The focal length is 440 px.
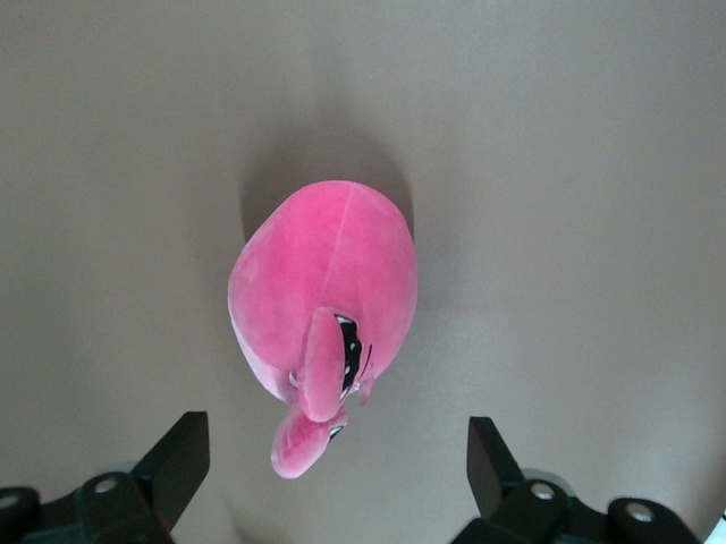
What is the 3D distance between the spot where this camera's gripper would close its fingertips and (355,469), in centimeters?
40.1

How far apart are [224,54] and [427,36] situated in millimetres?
161

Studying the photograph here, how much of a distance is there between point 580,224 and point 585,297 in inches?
2.74

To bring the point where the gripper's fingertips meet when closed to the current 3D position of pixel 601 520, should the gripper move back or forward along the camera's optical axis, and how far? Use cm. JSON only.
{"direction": "back", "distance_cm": 6.3}

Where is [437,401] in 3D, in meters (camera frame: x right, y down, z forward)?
(0.075, 0.132, 0.465)

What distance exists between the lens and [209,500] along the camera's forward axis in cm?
59.1

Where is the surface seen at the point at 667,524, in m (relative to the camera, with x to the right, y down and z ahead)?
(0.064, 0.052, 0.092)

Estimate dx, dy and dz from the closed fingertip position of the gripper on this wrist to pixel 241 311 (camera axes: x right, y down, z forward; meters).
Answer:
(-0.080, -0.038, 0.152)

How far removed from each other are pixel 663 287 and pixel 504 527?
0.371 m

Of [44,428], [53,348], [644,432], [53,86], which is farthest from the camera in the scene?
[44,428]

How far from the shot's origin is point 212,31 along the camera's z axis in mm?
343

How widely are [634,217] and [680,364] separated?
158 millimetres

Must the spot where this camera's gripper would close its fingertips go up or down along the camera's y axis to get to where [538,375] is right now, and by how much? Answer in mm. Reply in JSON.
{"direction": "down", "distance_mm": 36}

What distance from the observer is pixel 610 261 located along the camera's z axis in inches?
14.76

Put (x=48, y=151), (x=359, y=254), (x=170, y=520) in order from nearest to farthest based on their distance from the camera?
(x=170, y=520) < (x=359, y=254) < (x=48, y=151)

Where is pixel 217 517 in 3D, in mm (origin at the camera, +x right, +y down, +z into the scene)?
(-207, 334, 605)

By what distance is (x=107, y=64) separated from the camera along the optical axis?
365mm

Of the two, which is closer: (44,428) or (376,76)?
(376,76)

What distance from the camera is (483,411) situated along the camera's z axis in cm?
46.2

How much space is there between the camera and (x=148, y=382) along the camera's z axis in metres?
0.514

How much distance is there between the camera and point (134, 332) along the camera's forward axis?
1.590 feet

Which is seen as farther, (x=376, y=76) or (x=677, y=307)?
(x=677, y=307)

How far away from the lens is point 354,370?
0.274 m

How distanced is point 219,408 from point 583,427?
40.3 centimetres

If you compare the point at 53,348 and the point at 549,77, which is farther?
the point at 53,348

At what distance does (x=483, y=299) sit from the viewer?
0.407m

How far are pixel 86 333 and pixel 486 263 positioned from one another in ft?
1.455
